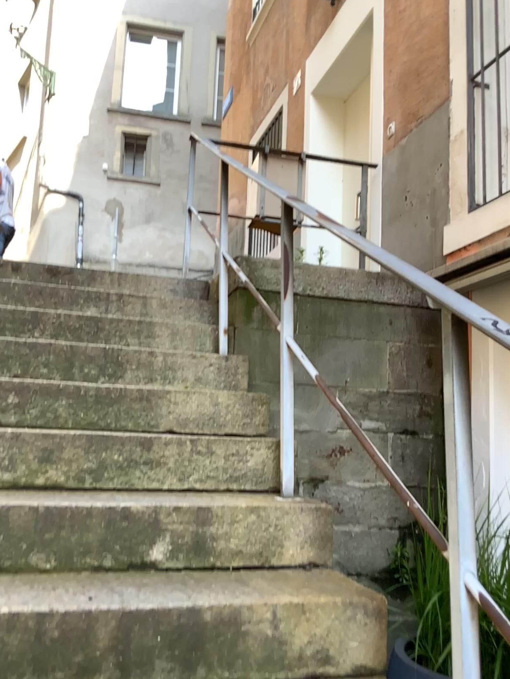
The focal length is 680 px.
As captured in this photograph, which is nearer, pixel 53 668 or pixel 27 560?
pixel 53 668

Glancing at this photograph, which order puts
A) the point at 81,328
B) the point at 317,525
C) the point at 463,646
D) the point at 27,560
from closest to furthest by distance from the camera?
the point at 463,646 < the point at 27,560 < the point at 317,525 < the point at 81,328

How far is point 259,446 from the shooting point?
7.25ft

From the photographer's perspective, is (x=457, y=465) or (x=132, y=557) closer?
(x=457, y=465)

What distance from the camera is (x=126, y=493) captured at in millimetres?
1802

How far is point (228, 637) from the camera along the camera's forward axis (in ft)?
4.68

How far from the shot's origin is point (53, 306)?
305cm

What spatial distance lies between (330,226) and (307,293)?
161 cm

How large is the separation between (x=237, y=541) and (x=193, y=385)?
36.6 inches

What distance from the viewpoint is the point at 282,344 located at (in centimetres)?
197

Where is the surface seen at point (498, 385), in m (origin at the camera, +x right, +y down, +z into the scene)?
(1.04, 0.20, 2.87)

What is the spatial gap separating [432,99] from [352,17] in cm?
158

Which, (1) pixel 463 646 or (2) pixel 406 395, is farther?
(2) pixel 406 395

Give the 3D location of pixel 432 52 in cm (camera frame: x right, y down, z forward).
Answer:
(98, -160, 377)

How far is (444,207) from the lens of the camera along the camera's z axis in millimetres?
3544

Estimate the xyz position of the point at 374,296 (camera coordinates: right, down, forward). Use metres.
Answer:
(0.60, -0.21, 3.38)

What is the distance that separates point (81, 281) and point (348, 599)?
7.58 feet

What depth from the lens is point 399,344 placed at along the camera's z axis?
3347 millimetres

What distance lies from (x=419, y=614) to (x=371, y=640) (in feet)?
1.94

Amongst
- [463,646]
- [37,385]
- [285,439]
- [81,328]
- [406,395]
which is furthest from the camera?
[406,395]

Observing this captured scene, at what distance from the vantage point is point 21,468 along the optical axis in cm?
190

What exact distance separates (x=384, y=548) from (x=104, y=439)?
165 centimetres

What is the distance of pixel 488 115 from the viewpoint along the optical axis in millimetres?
3339
